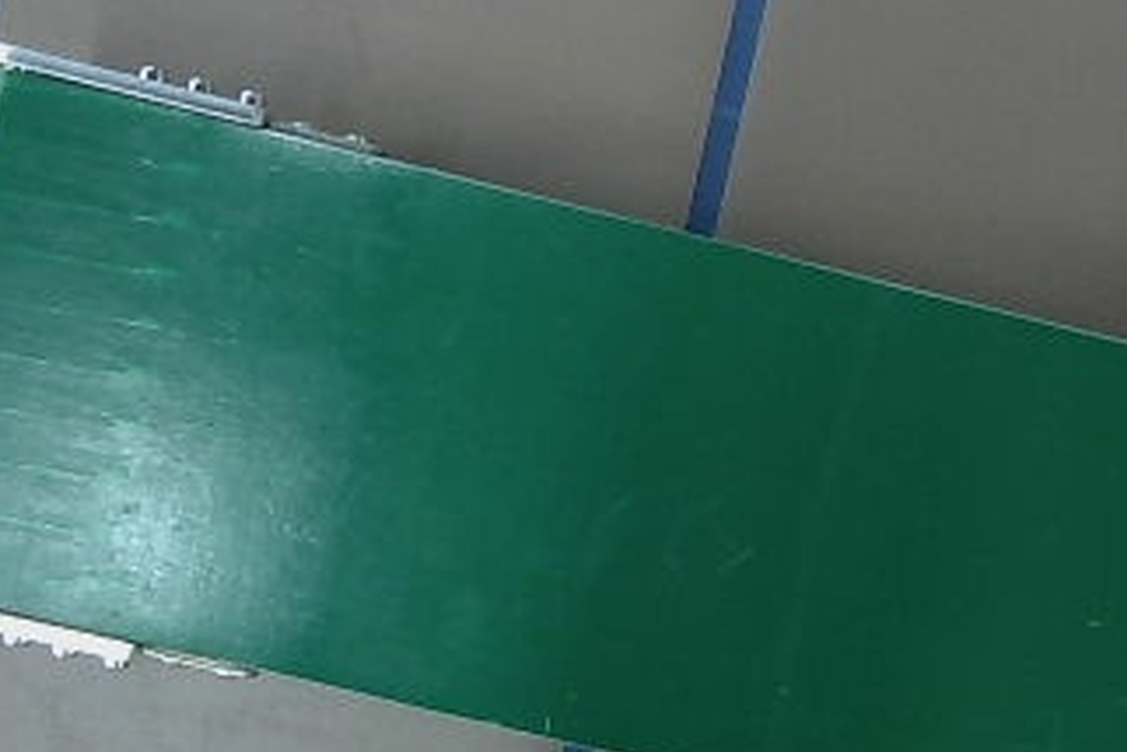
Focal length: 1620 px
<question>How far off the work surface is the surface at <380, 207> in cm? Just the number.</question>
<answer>7.3</answer>
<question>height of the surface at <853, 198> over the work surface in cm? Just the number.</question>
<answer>0.0</answer>
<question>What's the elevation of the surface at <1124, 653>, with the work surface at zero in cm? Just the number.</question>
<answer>7.5</answer>
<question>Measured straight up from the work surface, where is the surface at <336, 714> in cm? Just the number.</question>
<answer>0.0</answer>
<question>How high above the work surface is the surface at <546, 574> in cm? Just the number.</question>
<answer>7.4</answer>
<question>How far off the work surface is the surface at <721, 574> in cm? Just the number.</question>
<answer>7.4</answer>
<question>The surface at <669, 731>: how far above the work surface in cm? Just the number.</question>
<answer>7.4</answer>
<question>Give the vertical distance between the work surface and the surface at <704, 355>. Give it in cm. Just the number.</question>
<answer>7.4</answer>
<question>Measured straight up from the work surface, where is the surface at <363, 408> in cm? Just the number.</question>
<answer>7.3</answer>
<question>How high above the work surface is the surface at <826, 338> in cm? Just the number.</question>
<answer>7.5</answer>
